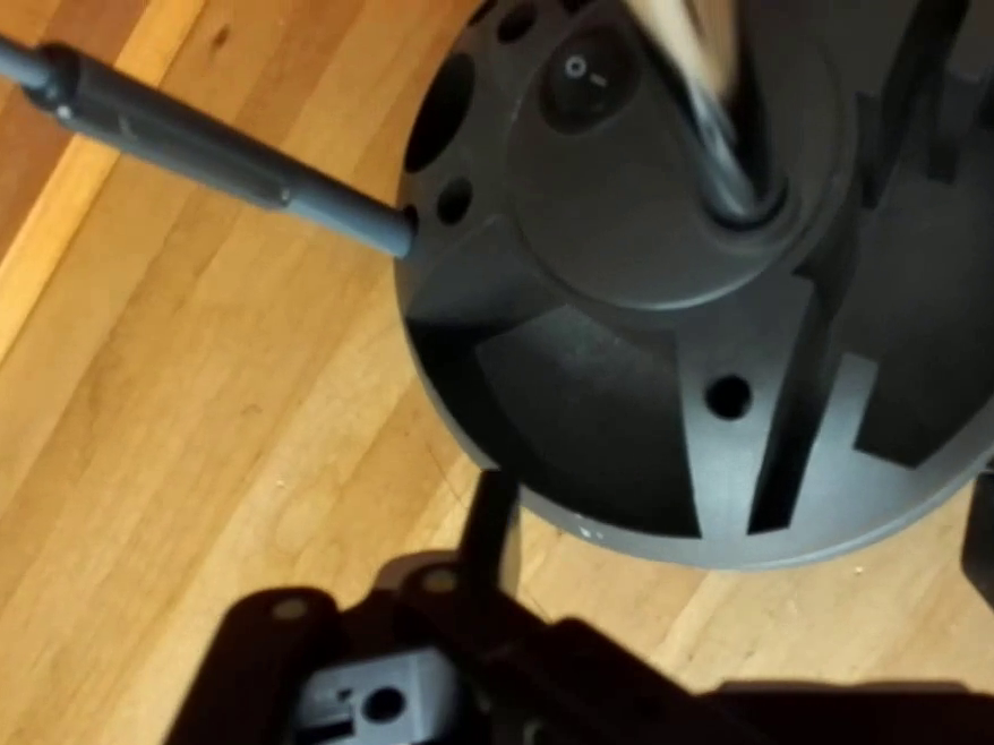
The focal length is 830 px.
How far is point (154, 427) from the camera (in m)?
0.300
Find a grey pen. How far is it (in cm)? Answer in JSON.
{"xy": [185, 130], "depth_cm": 14.4}
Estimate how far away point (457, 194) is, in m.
0.189
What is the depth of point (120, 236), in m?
0.315
